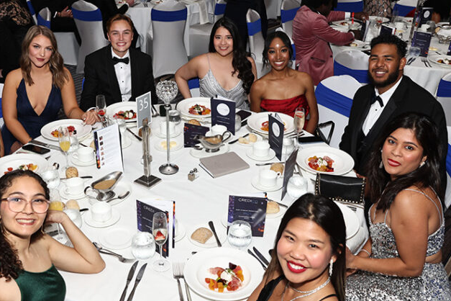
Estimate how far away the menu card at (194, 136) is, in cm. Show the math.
Opposite edges: (183, 129), (209, 129)
Real size ~ 15.9 cm
Apparent size = 209 - 183 = 26 px
Focal length ~ 500 px
Distance = focal length * real size / apparent size = 500 * 15.9 / 26 = 305.8 cm
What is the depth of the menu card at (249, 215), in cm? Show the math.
Opposite edges: (252, 196), (252, 236)
Real size ~ 17.8 cm
Apparent size = 236 - 196 = 40 px
Distance = focal length * real size / apparent size = 500 * 17.8 / 40 = 222.5 cm
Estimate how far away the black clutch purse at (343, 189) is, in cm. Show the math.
Opposite edges: (315, 187), (364, 192)
Real size ~ 25.1 cm
Apparent size = sqrt((364 - 315)**2 + (192 - 187)**2) = 49 px
Distance = focal length * real size / apparent size = 500 * 25.1 / 49 = 256.1 cm
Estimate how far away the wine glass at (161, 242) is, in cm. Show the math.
Opposite edges: (158, 211), (162, 271)
Real size ~ 24.7 cm
Apparent size = sqrt((162 - 158)**2 + (271 - 211)**2) = 60 px
Distance = focal length * real size / apparent size = 500 * 24.7 / 60 = 205.8 cm
